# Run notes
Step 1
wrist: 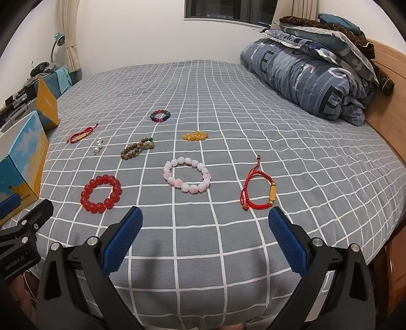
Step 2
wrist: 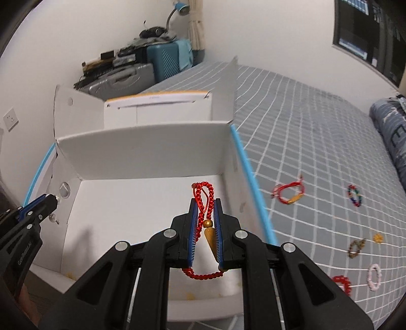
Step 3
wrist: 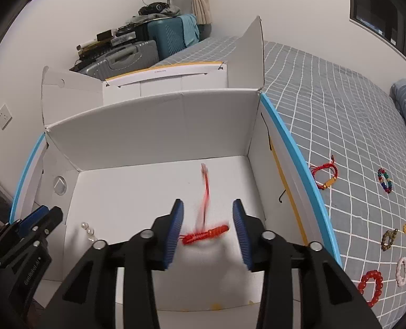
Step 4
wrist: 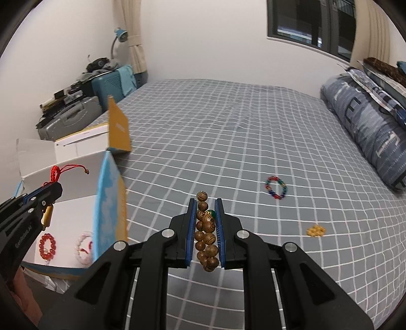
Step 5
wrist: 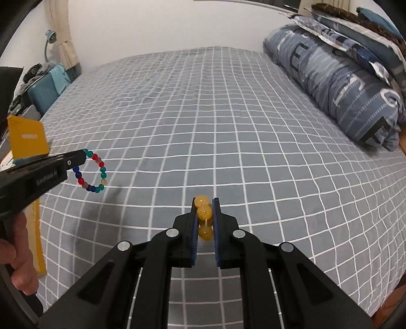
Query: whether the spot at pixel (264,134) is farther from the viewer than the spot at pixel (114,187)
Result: Yep.
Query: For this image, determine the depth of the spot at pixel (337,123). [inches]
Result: 16.1
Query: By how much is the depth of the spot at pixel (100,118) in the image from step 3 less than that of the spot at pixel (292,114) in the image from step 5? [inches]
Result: 9.8
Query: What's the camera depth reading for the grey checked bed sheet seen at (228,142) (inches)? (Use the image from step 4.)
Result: 20.6
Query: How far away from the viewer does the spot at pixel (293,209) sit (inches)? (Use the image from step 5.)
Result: 8.8
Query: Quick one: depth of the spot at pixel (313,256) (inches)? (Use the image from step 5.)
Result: 6.7
